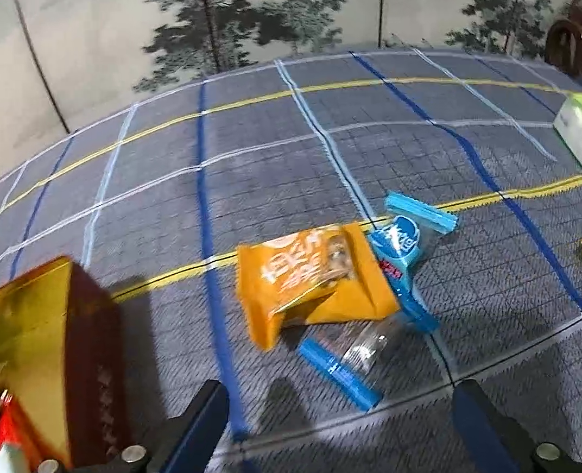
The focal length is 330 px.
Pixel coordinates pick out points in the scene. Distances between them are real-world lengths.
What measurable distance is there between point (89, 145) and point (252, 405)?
38.3 cm

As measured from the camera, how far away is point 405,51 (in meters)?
0.434

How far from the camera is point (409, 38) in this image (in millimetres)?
901

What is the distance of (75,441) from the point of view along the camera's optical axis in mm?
93

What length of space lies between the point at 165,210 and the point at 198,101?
7.57 inches

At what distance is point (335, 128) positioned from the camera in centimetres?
28.4

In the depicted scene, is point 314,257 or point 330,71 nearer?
point 314,257

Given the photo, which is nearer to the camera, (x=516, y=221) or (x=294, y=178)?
(x=516, y=221)

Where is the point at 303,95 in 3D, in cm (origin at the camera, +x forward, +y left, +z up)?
(34.2, -0.9, 15.4)

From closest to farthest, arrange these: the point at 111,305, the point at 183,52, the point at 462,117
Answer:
1. the point at 111,305
2. the point at 462,117
3. the point at 183,52

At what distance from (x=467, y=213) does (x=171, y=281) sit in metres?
0.196

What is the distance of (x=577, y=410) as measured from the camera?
0.346ft

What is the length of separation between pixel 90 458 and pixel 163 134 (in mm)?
308

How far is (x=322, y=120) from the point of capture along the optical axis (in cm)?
29.9

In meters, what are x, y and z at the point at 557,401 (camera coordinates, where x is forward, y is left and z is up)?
(0.113, -0.133, -0.078)

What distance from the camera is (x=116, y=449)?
11.6 centimetres

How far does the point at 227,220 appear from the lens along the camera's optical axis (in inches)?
8.74

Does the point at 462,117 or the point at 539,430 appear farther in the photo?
the point at 462,117

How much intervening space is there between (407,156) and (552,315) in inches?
6.26

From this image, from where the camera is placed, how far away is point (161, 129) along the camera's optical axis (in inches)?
13.36

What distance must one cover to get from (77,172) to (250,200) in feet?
0.788

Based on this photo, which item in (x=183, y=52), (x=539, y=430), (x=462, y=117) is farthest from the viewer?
(x=183, y=52)

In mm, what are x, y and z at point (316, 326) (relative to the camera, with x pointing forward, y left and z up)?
(163, -13, -45)
